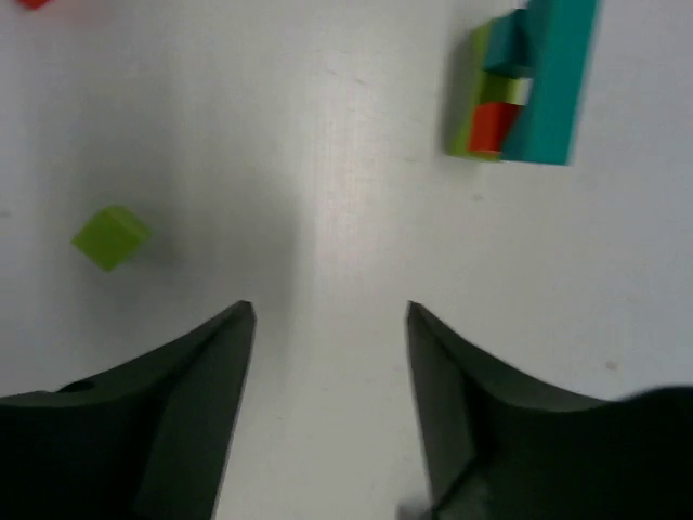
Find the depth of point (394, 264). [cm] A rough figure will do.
Roughly 28 centimeters.
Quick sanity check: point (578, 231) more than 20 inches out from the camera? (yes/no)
No
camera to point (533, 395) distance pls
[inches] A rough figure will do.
About 3 inches from the camera.
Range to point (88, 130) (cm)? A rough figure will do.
22 centimeters or so.
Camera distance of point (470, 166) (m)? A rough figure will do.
It's roughly 0.27 meters from the lens.
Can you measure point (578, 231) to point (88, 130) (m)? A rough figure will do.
0.32 meters or so.
